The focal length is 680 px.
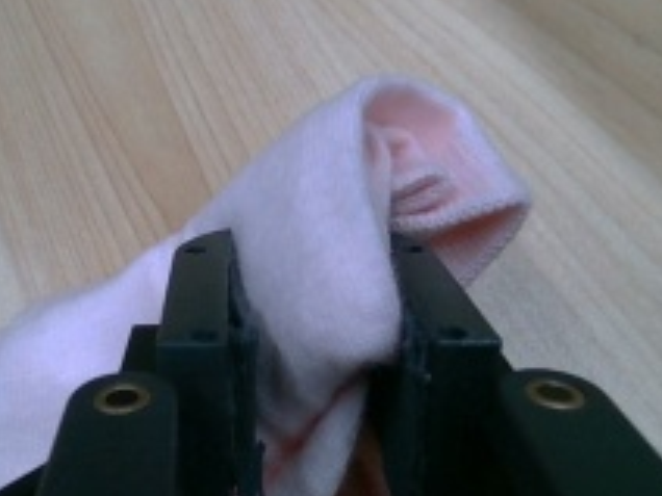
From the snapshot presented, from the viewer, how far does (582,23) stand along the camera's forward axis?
171mm

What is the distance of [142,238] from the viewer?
14.2 cm

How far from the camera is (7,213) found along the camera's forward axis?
14.4cm

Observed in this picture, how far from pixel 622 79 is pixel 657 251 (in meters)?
0.044

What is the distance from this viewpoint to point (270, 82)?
16.2 centimetres

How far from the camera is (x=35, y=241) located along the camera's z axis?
0.141 meters

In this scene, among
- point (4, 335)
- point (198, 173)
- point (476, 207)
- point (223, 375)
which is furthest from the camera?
point (198, 173)

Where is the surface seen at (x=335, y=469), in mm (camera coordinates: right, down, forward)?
(0, 28, 88)

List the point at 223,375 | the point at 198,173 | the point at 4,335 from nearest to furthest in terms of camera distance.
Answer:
the point at 223,375, the point at 4,335, the point at 198,173

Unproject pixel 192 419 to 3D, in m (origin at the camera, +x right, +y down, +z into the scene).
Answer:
(-0.015, 0.018, 0.072)

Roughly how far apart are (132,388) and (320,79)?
4.38 inches

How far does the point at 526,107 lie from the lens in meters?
0.159

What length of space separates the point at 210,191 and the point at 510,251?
2.51 inches

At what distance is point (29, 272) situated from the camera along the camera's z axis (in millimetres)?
138

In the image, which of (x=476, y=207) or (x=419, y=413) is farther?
(x=476, y=207)

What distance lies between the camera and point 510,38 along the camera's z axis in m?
0.169

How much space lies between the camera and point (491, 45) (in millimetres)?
168

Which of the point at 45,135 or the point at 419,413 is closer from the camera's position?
the point at 419,413

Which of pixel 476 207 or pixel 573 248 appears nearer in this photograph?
pixel 476 207

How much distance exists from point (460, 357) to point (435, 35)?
0.379 feet

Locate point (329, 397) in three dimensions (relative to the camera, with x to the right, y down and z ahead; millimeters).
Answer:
(0, 19, 87)

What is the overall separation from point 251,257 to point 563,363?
68 mm
